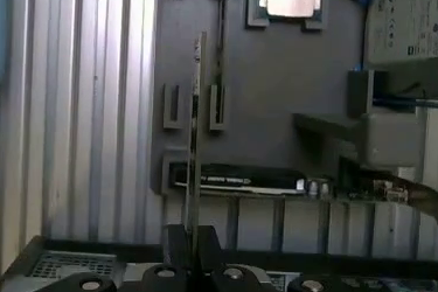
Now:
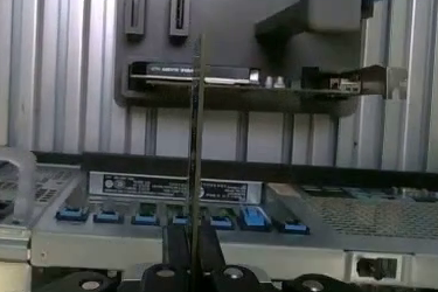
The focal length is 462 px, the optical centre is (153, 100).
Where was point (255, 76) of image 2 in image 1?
[300, 185]
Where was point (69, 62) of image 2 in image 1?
[104, 151]
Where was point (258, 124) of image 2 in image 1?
[294, 212]
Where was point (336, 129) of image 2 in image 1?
[373, 215]
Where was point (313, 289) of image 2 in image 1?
on the gripper
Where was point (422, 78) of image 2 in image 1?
out of view
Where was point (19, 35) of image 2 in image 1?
[53, 122]
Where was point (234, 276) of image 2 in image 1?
on the gripper
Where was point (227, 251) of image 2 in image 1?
out of view
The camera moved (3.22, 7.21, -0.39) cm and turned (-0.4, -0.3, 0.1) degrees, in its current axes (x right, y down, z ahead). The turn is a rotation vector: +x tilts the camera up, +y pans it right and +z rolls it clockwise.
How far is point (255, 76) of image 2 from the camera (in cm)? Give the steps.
Match in image 1: (300, 185)
Lens distortion: small
Corrected for the turn = (300, 185) rotated by (0.4, 0.3, -0.1) degrees = (303, 182)
Parallax in y = 182 − 76 = 106 px
Pixels from centre = 182 − 100 = 82 px
Depth = (focal length × move down − pixels from centre × move ahead) ÷ parallax = (462 × 7.21 − 82 × (-0.39)) ÷ 106 = (3331.02 − (-31.98)) ÷ 106 = 3363 ÷ 106 = 31.7 cm
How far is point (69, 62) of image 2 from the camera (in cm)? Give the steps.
Match in image 1: (104, 151)
Lens distortion: small
Corrected for the turn = (104, 151) rotated by (0.4, 0.3, -0.1) degrees = (107, 148)
Parallax in y = 148 − 62 = 86 px
Pixels from centre = 148 − 100 = 48 px
Depth = (focal length × move down − pixels from centre × move ahead) ÷ parallax = (462 × 7.21 − 48 × (-0.39)) ÷ 86 = (3331.02 − (-18.72)) ÷ 86 = 3349.74 ÷ 86 = 39.0 cm
